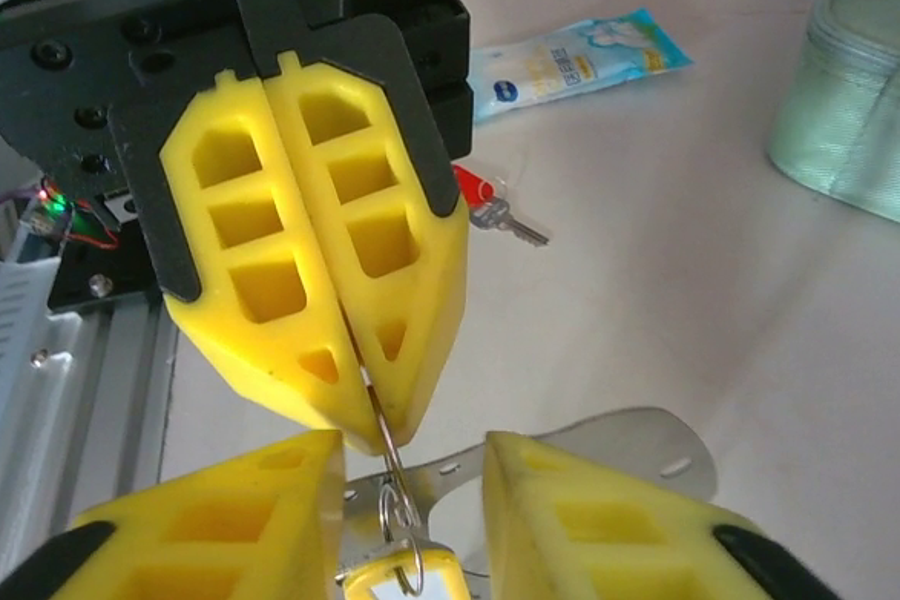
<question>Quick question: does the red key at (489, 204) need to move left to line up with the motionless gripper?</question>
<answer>yes</answer>
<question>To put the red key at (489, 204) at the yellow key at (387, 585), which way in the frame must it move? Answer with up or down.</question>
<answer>down</answer>
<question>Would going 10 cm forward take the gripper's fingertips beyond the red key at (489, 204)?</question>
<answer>no</answer>
